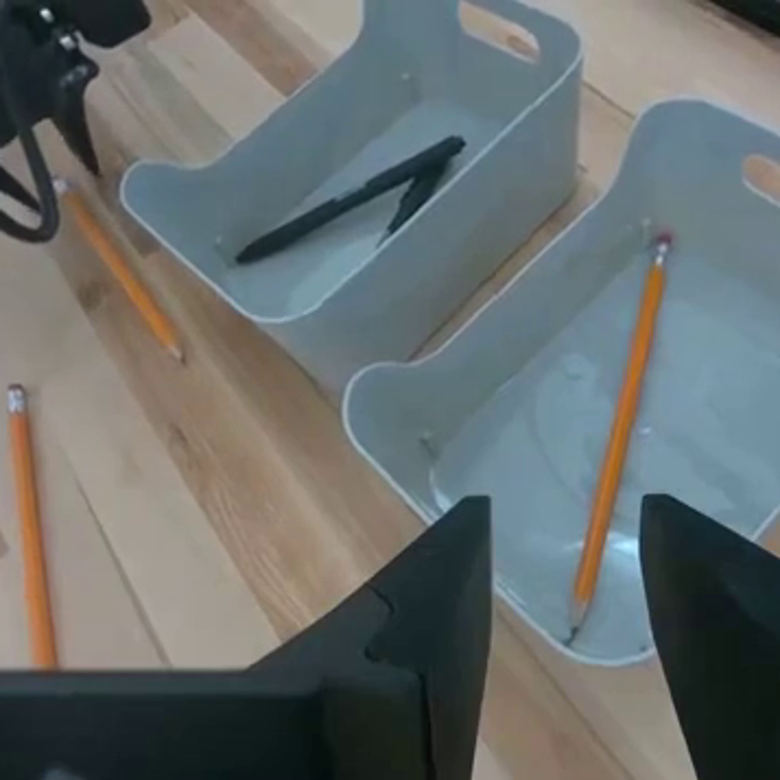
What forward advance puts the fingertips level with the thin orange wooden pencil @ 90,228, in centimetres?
Approx. 34.2 centimetres.
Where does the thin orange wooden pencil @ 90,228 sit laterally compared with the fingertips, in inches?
From here, 10.2 inches left.
